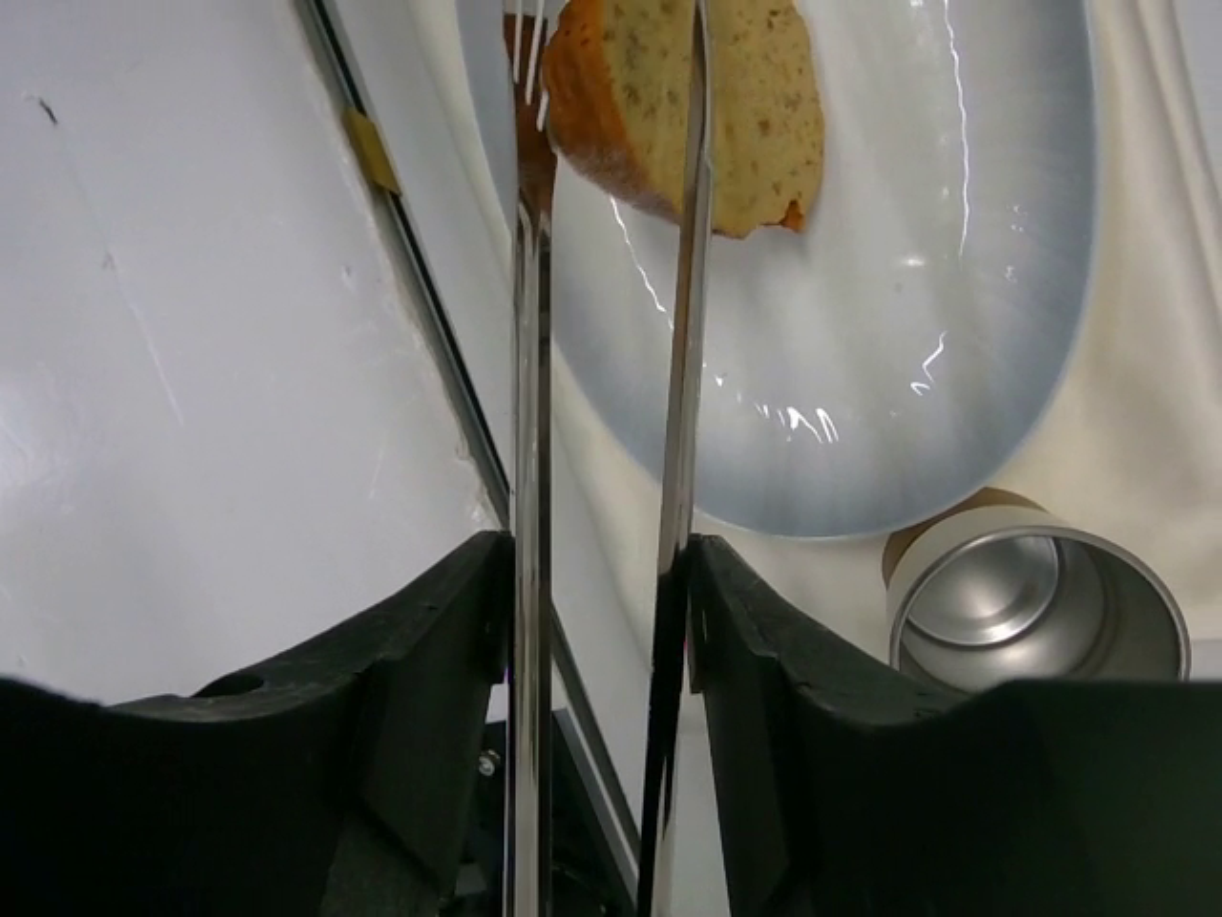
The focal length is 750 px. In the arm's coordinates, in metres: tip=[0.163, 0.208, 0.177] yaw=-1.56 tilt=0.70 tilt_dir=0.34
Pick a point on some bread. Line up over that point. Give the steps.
Bread: pixel (745, 96)
Spot straight below the gripper: (717, 424)
Gap right in the image ≈ 0.012 m
Gap up in the image ≈ 0.109 m
Image right, in the arm's axes = (cos(yaw), sin(yaw)) = (cos(-1.56), sin(-1.56)) = (0.011, -1.000)
Image up, in the arm's axes = (-sin(yaw), cos(yaw)) = (1.000, 0.011)
Move = gap right * image right + gap up * image up = 0.012 * (0.011, -1.000) + 0.109 * (1.000, 0.011) = (0.109, -0.011) m
Target = tip + move = (0.163, 0.208) + (0.109, -0.011) = (0.272, 0.197) m
Length of the move = sqrt(0.109^2 + (-0.011)^2) = 0.110 m
Lined up to begin with (within 0.02 m)? 0.110 >= 0.02, so no
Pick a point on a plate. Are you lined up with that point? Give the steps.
Plate: pixel (955, 344)
Spot straight below the gripper: (717, 424)
Gap right in the image ≈ 0.082 m
Gap up in the image ≈ 0.033 m
Image right, in the arm's axes = (cos(yaw), sin(yaw)) = (cos(-1.56), sin(-1.56)) = (0.011, -1.000)
Image up, in the arm's axes = (-sin(yaw), cos(yaw)) = (1.000, 0.011)
Move = gap right * image right + gap up * image up = 0.082 * (0.011, -1.000) + 0.033 * (1.000, 0.011) = (0.034, -0.082) m
Target = tip + move = (0.163, 0.208) + (0.034, -0.082) = (0.197, 0.126) m
Length of the move = sqrt(0.034^2 + (-0.082)^2) = 0.089 m
Lined up (within 0.02 m)? 0.089 >= 0.02, so no
